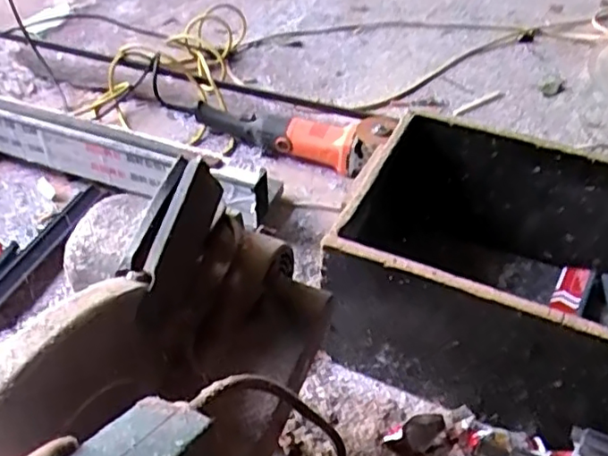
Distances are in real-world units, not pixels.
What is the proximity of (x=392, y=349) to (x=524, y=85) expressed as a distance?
0.75 metres

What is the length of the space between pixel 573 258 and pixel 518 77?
533 mm

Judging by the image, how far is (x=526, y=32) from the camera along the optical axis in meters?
1.37

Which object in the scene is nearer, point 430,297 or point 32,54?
point 430,297

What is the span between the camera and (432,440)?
2.188 ft

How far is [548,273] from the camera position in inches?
33.44

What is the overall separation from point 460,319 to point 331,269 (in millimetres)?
140

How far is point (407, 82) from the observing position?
4.030ft

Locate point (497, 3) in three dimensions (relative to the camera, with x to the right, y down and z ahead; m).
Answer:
(0.459, -0.533, 1.497)

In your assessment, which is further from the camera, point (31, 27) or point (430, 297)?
point (31, 27)

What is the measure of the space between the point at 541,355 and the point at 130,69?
0.83m

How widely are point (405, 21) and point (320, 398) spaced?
0.97m

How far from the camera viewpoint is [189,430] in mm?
287

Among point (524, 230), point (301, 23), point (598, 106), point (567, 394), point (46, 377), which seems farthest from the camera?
point (301, 23)

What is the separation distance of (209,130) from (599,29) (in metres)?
0.89

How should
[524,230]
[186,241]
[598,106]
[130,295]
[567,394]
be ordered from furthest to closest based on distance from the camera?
[598,106] > [524,230] > [567,394] > [186,241] > [130,295]

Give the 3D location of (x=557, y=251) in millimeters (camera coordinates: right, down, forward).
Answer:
(341, 32, 850)

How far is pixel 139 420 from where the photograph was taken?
0.938 feet

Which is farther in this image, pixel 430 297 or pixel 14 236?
pixel 14 236

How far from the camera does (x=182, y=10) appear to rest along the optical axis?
1.41 meters

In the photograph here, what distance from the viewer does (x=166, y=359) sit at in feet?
1.38

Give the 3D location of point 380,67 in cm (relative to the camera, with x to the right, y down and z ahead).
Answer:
(15.3, -32.1, 126.5)

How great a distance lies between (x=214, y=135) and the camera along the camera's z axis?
3.493 ft
